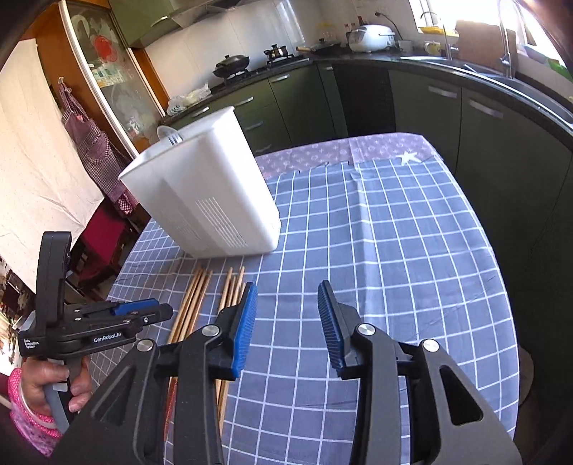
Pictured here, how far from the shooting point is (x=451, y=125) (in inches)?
20.52

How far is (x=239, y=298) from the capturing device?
22.8 cm

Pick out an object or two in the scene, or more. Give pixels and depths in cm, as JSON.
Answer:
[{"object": "fork", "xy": [174, 137], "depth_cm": 19.9}, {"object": "white caddy", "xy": [203, 200], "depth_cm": 20.0}]

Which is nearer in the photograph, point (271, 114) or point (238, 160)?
point (238, 160)

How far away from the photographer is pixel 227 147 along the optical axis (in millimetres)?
166

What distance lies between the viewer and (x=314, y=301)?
7.90 inches

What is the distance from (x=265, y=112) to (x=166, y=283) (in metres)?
1.620

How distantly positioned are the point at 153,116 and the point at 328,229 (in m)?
1.763

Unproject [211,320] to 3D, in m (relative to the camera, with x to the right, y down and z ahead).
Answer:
(-0.081, 0.094, 0.222)

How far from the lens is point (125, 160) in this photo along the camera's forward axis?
98.6 centimetres

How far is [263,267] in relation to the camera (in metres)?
0.248

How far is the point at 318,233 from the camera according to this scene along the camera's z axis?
0.255 meters

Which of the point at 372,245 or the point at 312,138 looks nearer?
the point at 372,245

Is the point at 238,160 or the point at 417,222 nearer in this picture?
the point at 238,160

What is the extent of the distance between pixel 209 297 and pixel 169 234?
0.096 metres

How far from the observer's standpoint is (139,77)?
1.133 m

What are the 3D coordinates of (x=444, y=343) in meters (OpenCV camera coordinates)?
(0.132, 0.089, 0.130)

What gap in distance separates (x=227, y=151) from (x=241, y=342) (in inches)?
5.71
